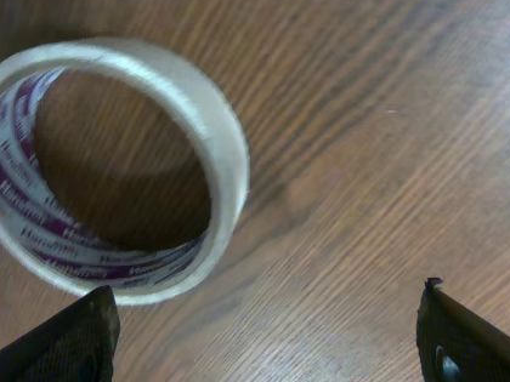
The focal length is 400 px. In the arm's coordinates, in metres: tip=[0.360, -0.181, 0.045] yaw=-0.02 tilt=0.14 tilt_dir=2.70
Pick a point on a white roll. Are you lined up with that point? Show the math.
White roll: pixel (57, 249)
Spot straight below the gripper: (288, 205)
Gap right in the picture ≈ -0.084 m
Gap up in the picture ≈ -0.017 m
Picture right, in the arm's axes = (cos(yaw), sin(yaw)) = (cos(-0.02), sin(-0.02)) = (1.000, -0.020)
Picture up, in the arm's axes = (-sin(yaw), cos(yaw)) = (0.020, 1.000)
Move = gap right * picture right + gap up * picture up = -0.084 * (1.000, -0.020) + (-0.017) * (0.020, 1.000) = (-0.084, -0.015) m
New position = tip + move = (0.360, -0.181) + (-0.084, -0.015) = (0.276, -0.196) m
Length of the move = sqrt((-0.084)^2 + (-0.015)^2) = 0.085 m
Lined up (within 0.02 m)? 0.085 >= 0.02, so no
